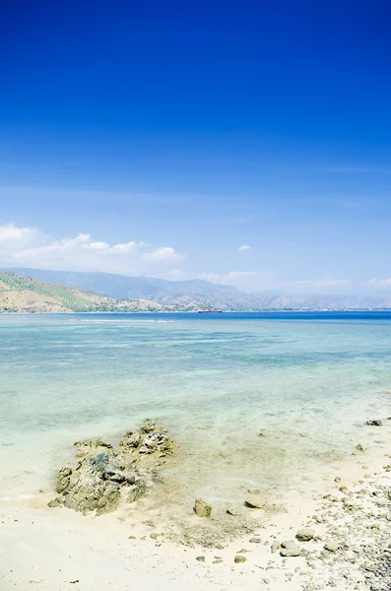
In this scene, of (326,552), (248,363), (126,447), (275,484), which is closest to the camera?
(326,552)

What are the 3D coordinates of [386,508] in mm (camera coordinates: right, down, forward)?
(5185, 5786, 10938)

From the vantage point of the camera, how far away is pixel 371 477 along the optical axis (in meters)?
13.6

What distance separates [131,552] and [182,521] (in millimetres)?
1785

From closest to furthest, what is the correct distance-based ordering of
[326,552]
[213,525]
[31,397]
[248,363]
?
[326,552] → [213,525] → [31,397] → [248,363]

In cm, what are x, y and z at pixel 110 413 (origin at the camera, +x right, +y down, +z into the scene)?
(-476, 662, 2266)

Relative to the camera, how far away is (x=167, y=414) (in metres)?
22.4

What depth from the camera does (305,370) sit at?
37.9 meters

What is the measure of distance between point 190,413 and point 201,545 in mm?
13094

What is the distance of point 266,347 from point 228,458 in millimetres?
46259

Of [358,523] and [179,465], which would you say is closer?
[358,523]

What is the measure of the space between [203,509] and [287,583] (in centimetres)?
349

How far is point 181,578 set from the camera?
328 inches

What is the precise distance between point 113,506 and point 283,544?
199 inches

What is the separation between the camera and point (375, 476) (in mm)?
13641

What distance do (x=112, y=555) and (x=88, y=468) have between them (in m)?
3.85

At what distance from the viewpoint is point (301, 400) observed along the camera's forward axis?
85.2ft

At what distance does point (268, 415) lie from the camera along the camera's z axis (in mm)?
22328

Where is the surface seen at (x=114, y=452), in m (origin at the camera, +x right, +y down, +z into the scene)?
(-3.17, 6.16, 15.80)

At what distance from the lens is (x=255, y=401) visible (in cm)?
2570

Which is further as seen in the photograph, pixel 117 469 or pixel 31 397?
pixel 31 397

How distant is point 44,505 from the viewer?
39.2 feet

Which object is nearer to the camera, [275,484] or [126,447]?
[275,484]
